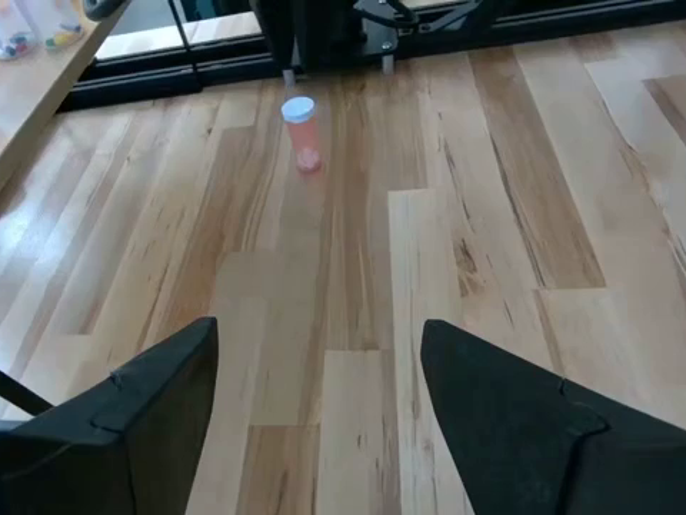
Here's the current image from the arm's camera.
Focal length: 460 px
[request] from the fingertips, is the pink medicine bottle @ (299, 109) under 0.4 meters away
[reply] yes
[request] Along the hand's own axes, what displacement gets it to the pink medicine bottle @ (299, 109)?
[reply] left by 0.002 meters, then up by 0.043 meters, then forward by 0.290 meters
